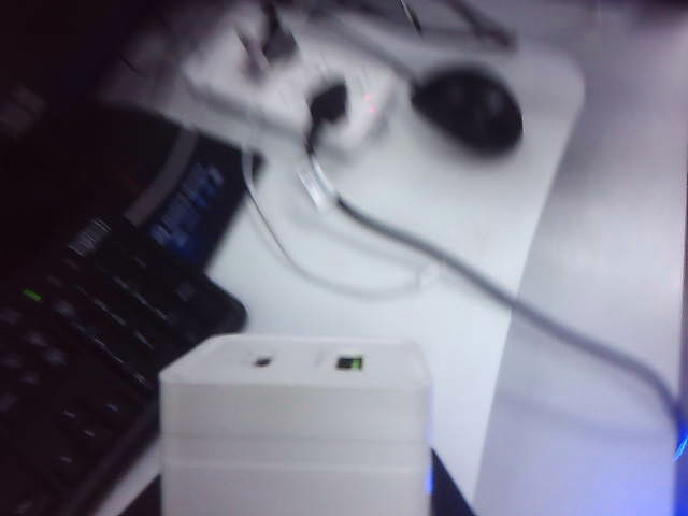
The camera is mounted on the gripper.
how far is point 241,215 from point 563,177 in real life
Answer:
approximately 29.9 centimetres
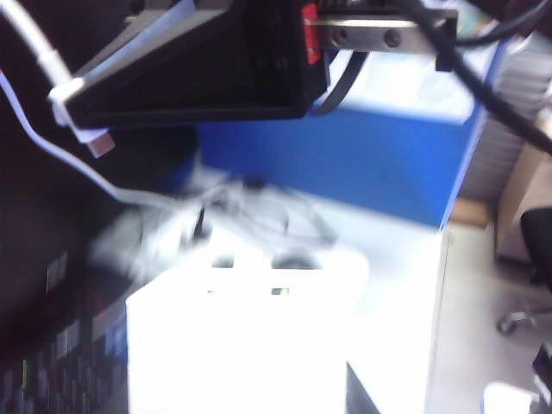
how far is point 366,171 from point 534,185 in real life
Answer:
approximately 126.5 centimetres
